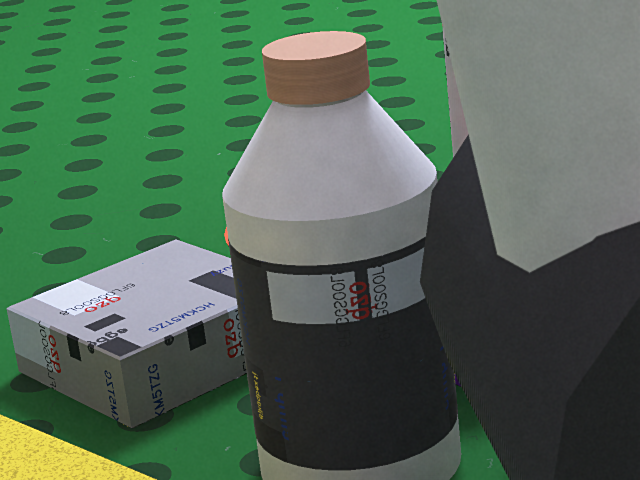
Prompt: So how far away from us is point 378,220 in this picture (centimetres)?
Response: 45.4 cm

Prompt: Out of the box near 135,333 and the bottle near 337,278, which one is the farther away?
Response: the box

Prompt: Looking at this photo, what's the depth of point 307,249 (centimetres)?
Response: 45.5 cm

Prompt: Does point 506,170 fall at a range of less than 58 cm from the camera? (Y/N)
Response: Y

